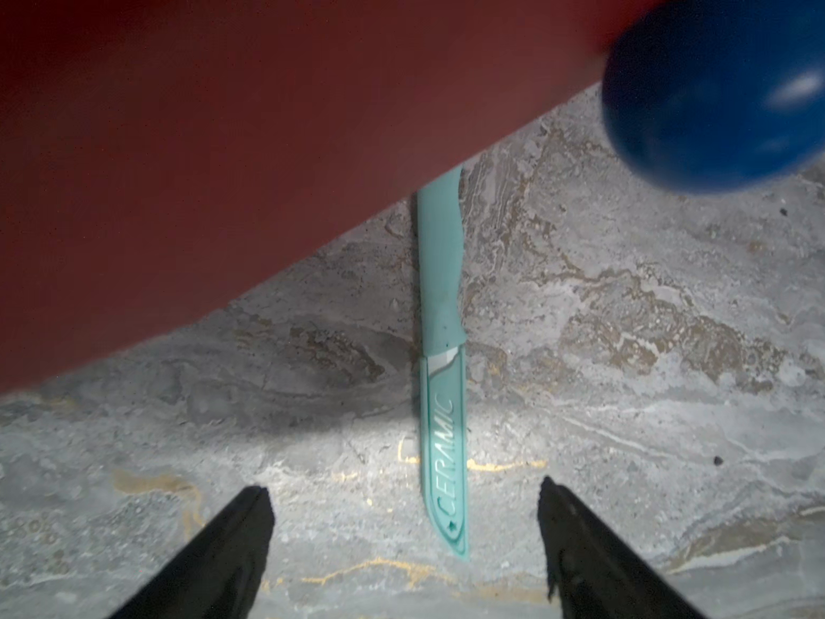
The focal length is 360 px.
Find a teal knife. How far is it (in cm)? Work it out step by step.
Position in the image: (440, 231)
Endpoints: (420, 363), (464, 362)
Span in pixels = sqrt((464 - 420)^2 + (363 - 362)^2) = 44 px
Actual span ≈ 1.8 cm
Distance from the camera = focal length * actual span / span in pixels = 360 * 1.8 / 44 = 14.7 cm
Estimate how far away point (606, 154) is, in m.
0.162
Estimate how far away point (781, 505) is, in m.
0.182
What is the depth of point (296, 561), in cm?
14.8
